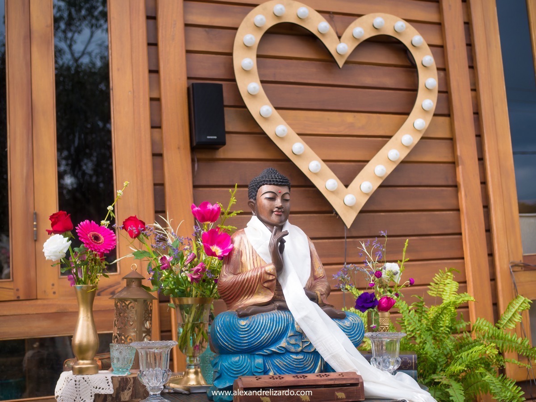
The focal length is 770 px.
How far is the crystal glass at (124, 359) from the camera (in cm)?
206.0
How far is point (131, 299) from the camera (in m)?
2.127
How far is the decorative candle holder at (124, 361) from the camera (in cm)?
206.0
